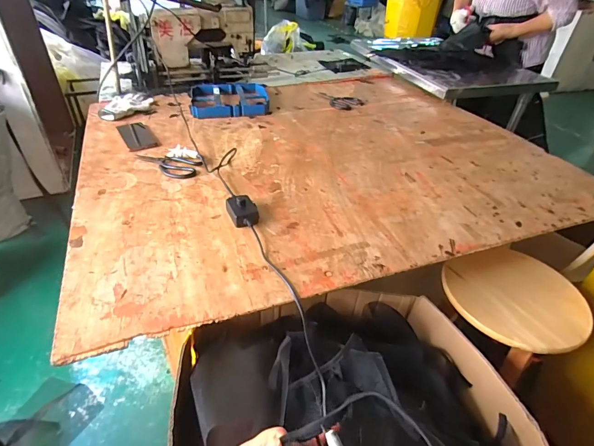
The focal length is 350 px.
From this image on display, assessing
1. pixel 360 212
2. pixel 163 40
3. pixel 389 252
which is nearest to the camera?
pixel 389 252

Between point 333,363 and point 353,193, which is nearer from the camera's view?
point 333,363

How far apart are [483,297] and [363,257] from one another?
337 millimetres

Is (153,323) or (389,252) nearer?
(153,323)

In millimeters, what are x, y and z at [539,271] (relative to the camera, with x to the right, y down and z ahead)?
(560, 113, 843)

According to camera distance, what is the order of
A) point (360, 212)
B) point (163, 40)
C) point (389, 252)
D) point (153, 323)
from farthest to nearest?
point (163, 40), point (360, 212), point (389, 252), point (153, 323)

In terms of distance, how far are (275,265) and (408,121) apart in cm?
78.1

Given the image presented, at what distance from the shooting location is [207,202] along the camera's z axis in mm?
749

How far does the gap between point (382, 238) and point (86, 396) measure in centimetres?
110.4

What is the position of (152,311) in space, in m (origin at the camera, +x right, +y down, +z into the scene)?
(-0.219, 0.133, 0.521)

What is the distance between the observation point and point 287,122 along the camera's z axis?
109.2 cm

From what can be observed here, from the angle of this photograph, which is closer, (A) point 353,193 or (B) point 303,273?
(B) point 303,273

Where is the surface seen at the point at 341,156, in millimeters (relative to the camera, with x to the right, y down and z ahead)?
(116, -173, 928)

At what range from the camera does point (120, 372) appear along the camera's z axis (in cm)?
119.5

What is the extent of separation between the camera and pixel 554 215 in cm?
78.6

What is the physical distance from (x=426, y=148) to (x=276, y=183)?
0.471m

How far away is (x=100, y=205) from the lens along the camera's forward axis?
72.4 cm

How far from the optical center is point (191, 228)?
672 mm

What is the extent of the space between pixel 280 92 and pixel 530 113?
113.0cm

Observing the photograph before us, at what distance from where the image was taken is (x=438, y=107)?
1284mm

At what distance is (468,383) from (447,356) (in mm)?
57

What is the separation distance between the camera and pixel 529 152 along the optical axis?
3.344 ft

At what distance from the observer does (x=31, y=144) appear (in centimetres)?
179.4
